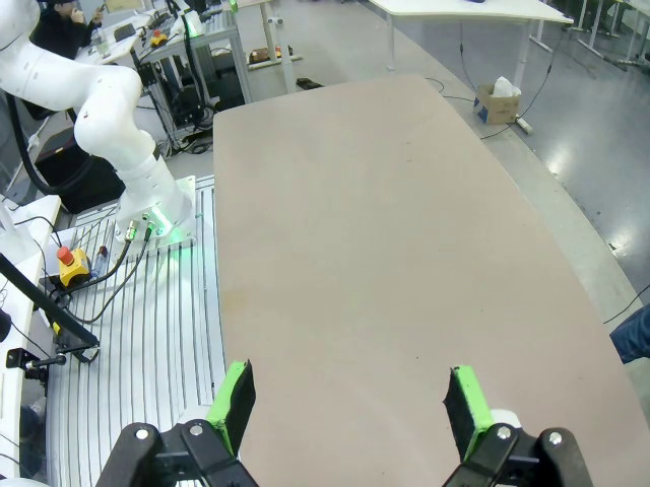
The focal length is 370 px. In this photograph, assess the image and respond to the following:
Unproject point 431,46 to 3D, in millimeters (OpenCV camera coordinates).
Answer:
(1012, -2024, 3001)

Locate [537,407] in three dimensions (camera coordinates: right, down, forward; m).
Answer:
(0.295, 0.211, 0.418)

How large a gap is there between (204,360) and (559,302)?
64.4 centimetres

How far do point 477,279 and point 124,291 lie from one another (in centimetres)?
75.6

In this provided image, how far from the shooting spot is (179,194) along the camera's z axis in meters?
0.850

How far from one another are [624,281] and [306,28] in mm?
3903

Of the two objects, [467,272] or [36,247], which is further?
[36,247]

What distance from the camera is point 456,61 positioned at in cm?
276.2

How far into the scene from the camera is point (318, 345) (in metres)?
0.516

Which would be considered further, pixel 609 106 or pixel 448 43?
pixel 448 43

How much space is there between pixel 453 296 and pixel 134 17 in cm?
326.4

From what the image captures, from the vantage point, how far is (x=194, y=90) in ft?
7.954

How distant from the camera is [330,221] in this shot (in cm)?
64.8

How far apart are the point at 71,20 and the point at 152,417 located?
9.190 ft

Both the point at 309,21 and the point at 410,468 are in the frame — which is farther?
the point at 309,21

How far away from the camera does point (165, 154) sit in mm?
2264

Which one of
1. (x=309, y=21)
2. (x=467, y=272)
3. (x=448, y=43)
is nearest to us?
(x=467, y=272)

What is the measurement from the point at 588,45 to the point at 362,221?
15.763 ft

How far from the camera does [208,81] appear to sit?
2548 mm

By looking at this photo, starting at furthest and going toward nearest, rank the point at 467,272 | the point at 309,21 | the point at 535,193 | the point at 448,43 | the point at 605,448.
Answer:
the point at 309,21, the point at 448,43, the point at 535,193, the point at 467,272, the point at 605,448

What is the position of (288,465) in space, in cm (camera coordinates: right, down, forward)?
(-4.8, 27.1, 41.8)

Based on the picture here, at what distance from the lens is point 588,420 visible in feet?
1.275

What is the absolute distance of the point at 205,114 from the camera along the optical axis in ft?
7.780
